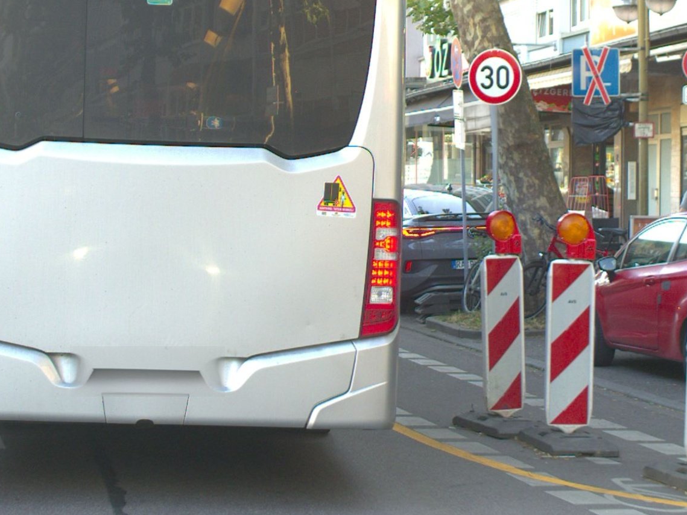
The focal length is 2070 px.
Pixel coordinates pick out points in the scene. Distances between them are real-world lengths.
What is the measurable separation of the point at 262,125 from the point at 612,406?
6.83 m

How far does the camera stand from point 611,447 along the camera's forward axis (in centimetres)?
1276

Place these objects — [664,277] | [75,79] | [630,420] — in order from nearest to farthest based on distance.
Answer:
[75,79] < [630,420] < [664,277]

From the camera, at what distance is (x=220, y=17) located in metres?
9.79

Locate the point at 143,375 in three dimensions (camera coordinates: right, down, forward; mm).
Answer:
(-943, 551, 9744)

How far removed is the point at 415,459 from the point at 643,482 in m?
1.39

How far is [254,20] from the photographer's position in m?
9.80

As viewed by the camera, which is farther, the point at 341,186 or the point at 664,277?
the point at 664,277

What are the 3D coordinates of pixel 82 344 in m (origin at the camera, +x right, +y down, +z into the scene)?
(-1.23, 0.41, 9.75)

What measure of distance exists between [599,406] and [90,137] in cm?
680

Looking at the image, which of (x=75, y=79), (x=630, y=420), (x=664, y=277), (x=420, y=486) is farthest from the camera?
(x=664, y=277)

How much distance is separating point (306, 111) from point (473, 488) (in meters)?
2.59

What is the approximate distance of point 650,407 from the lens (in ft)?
52.3

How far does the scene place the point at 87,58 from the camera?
382 inches

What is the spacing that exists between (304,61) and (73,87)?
110 centimetres

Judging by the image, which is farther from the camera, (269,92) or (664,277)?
(664,277)

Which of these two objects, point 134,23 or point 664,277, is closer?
point 134,23

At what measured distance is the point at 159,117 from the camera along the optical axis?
9749 millimetres

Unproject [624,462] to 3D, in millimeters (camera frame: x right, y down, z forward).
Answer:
(1699, 1234, 12544)

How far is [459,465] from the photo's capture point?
12146 mm

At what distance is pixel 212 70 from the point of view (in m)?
9.74

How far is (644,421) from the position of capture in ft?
48.7

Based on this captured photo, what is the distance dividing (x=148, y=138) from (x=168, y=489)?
2.07 metres
